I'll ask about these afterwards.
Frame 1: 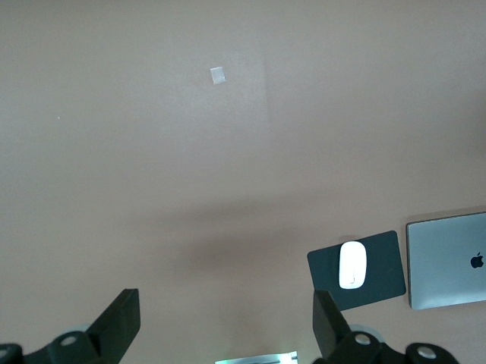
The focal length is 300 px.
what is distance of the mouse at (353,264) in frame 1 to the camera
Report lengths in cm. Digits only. 64.8
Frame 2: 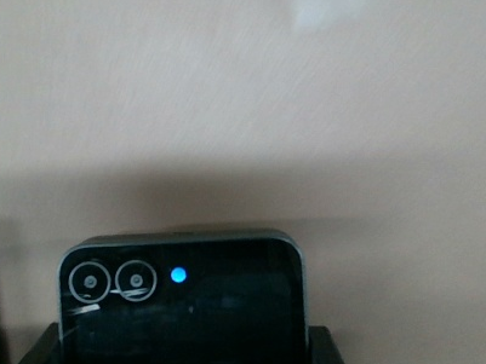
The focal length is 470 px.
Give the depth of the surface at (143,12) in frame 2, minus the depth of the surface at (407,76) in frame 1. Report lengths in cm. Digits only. -43.7
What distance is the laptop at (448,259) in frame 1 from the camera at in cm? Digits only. 66.3
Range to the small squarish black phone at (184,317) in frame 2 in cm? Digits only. 13.3
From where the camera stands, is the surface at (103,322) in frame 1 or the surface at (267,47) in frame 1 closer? surface at (103,322) in frame 1
